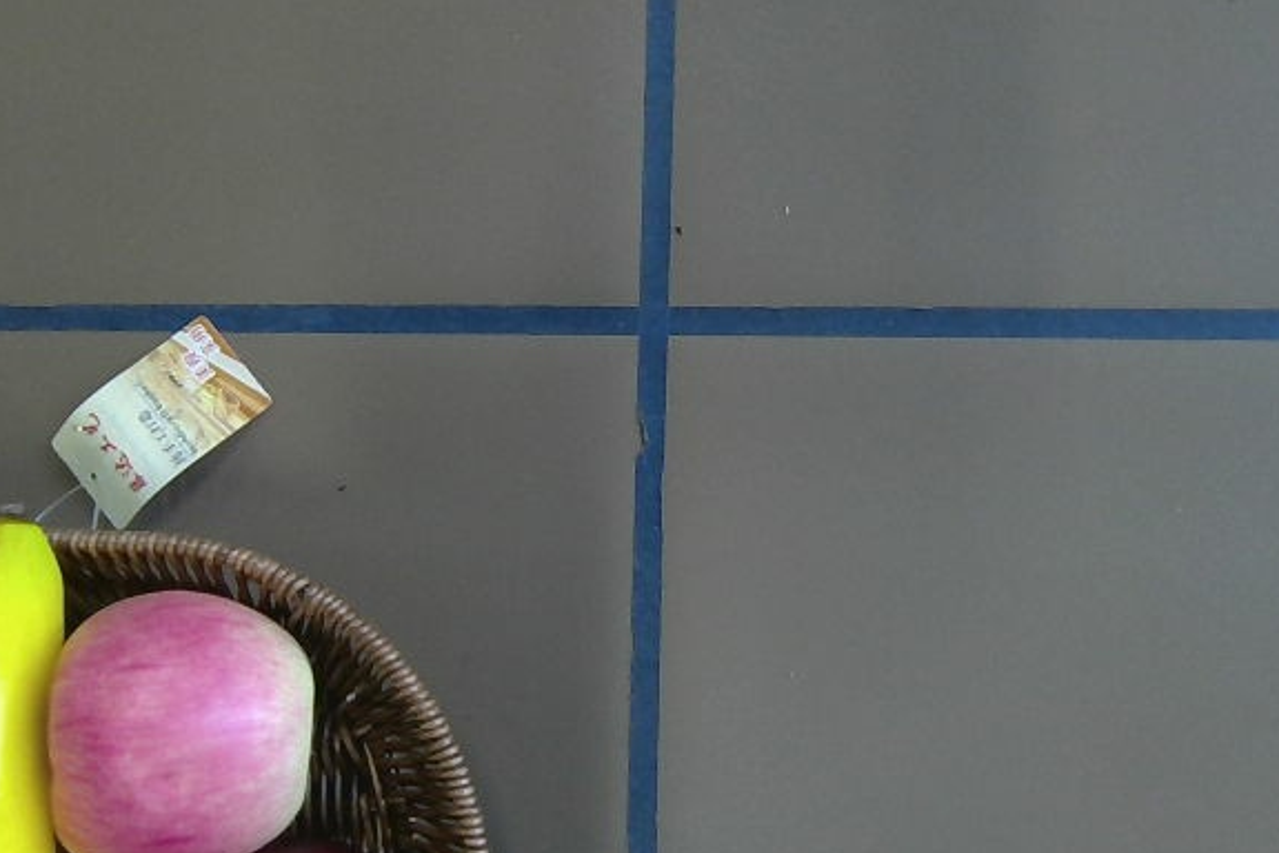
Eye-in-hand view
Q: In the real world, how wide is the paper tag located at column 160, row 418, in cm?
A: 4.3 cm
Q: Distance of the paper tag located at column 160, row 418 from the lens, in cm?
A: Roughly 36.5 cm from the viewpoint.
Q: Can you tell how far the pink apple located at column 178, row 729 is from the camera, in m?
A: 0.282 m.
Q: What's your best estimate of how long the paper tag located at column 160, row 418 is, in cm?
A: Maybe 7.2 cm.
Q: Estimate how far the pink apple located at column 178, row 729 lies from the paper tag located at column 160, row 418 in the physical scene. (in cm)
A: Roughly 12.7 cm.
